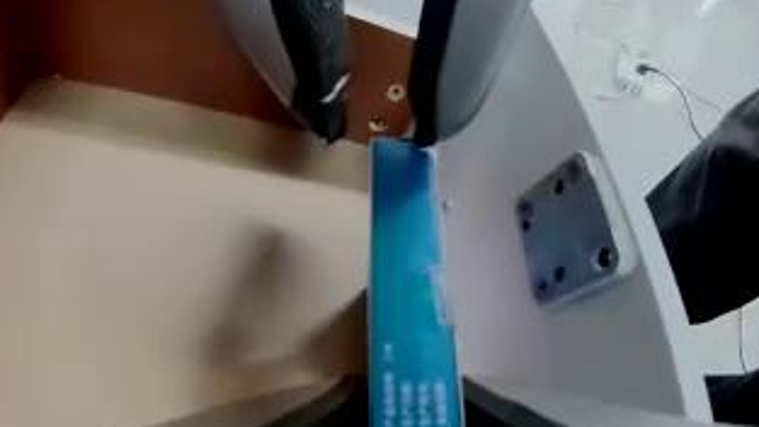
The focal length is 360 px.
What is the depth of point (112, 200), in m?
0.145
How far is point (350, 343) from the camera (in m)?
0.162
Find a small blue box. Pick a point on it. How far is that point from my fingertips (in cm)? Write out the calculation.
Where the fingertips would meet: pixel (423, 378), depth ≈ 11.0 cm
Small blue box: pixel (415, 379), depth ≈ 8.1 cm
Forward = object depth - fingertip depth = 8.1 - 11.0 = -2.9 cm
Right of the fingertips ≈ -0.4 cm
Down from the fingertips ≈ -1.4 cm
Total distance = √(forward² + right² + down²) = √((-2.9)² + (-0.4)² + (-1.4)²) = 3.2 cm
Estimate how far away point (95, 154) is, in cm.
15.0
